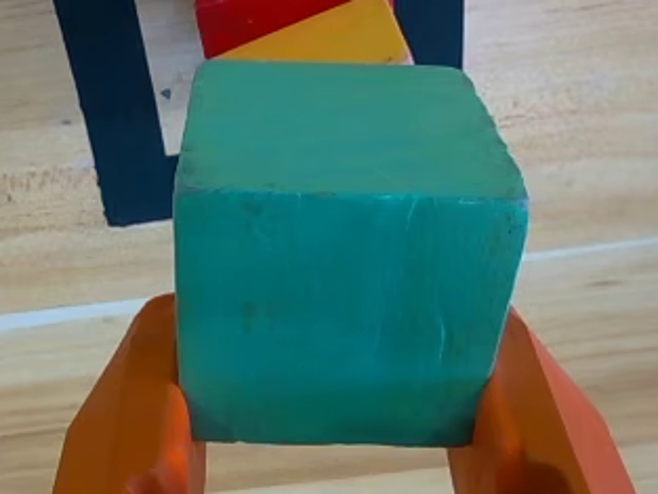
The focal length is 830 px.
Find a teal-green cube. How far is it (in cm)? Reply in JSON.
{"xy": [352, 198], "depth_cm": 9.7}
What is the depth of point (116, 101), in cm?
21.9
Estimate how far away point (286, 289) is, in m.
0.104
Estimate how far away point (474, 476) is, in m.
0.116
